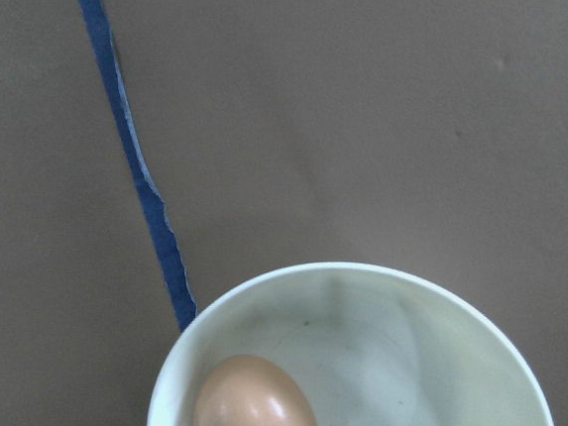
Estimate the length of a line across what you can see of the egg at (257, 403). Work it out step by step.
Actual span ≈ 4.0 cm
Endpoints: (195, 403), (308, 403)
Span in pixels = 308 - 195 = 113 px
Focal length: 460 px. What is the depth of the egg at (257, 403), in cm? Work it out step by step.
Distance from the camera = focal length × actual span / span in pixels = 460 × 4.0 / 113 = 16.3 cm
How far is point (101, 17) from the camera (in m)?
0.19
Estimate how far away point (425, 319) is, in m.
0.17
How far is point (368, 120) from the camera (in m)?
0.18
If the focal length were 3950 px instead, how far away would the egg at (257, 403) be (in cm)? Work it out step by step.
Distance from the camera = focal length × actual span / span in pixels = 3950 × 4.0 / 113 = 139.8 cm
